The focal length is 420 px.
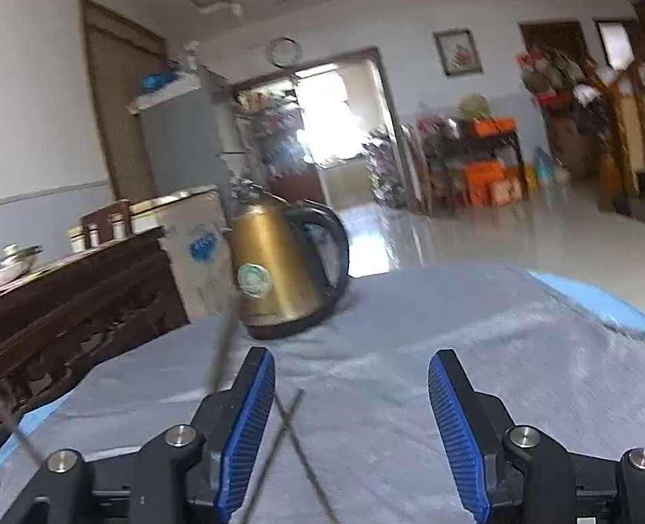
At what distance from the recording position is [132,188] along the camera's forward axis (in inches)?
104.98

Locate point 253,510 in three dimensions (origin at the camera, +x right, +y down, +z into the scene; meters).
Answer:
(-0.058, 0.198, 0.285)

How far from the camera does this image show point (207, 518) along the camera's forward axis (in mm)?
65

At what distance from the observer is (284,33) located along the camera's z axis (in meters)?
4.136

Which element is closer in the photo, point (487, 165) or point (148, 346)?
point (148, 346)

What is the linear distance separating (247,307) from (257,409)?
0.546 meters

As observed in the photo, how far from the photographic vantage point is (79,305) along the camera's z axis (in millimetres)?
704

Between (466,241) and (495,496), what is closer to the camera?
(495,496)

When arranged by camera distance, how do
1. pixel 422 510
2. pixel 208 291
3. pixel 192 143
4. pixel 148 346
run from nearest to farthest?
pixel 422 510
pixel 148 346
pixel 208 291
pixel 192 143

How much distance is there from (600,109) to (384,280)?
8.653 ft

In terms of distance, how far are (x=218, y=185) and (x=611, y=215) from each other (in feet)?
9.560

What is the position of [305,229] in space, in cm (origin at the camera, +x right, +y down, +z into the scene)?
(-2.6, -5.0, 63.4)

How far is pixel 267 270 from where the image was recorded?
0.609m

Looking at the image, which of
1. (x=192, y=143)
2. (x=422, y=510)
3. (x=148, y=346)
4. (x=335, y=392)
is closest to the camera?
(x=422, y=510)

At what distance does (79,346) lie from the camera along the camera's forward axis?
2.239 ft

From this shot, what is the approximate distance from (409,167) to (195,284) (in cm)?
311.3

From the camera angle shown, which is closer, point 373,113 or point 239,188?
point 239,188

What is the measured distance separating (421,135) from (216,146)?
90.95 inches

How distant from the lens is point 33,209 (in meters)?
1.679

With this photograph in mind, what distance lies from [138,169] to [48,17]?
1.340 meters

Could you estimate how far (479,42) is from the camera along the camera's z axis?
3.977 metres

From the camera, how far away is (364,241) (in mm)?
3721

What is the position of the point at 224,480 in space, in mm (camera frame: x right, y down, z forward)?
(-19, 42, 70)
